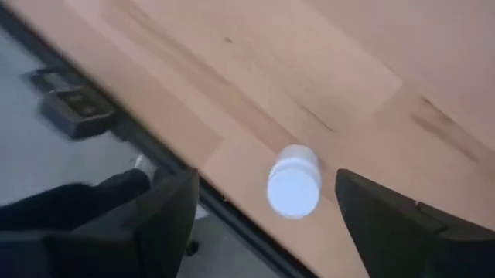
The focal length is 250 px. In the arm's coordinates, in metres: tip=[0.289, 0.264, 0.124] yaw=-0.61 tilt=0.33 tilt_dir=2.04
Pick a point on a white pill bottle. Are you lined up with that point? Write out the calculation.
White pill bottle: pixel (295, 178)
Going straight down, the gripper lands at: (299, 128)
Gap right in the picture ≈ 0.004 m
Gap up in the picture ≈ -0.025 m
Picture right, in the arm's axes = (cos(yaw), sin(yaw)) = (cos(-0.61), sin(-0.61)) = (0.820, -0.573)
Picture up, in the arm's axes = (-sin(yaw), cos(yaw)) = (0.573, 0.820)
Move = gap right × picture right + gap up × picture up = 0.004 × (0.820, -0.573) + (-0.025) × (0.573, 0.820) = (-0.011, -0.023) m
Goal = tip + move = (0.289, 0.264) + (-0.011, -0.023) = (0.278, 0.241) m
Length of the move = √((-0.011)² + (-0.023)²) = 0.025 m
Lined up (within 0.02 m)? 0.025 ≥ 0.02, so no
